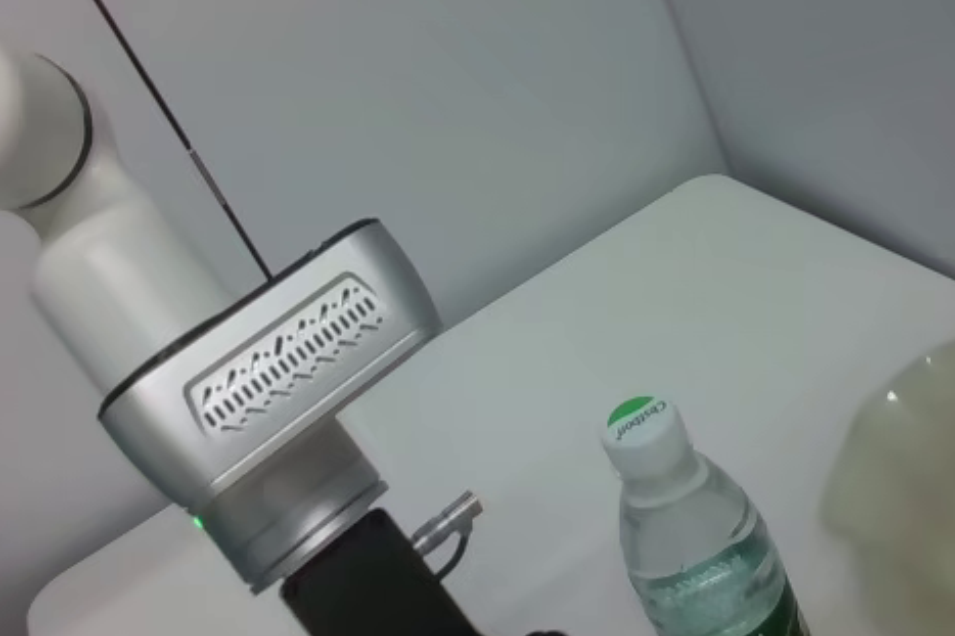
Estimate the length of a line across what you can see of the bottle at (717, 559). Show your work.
Actual span ≈ 5.9 cm
Endpoints: (635, 594), (771, 538)
Apparent span = √((771 - 635)² + (594 - 538)²) = 147 px
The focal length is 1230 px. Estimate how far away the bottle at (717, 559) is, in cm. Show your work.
Depth = focal length × actual span / apparent span = 1230 × 5.9 / 147 = 49.4 cm
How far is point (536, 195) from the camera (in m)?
0.960
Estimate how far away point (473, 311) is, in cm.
97.0
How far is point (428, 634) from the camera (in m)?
0.422
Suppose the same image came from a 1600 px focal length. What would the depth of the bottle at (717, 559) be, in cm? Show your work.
Depth = focal length × actual span / apparent span = 1600 × 5.9 / 147 = 64.2 cm
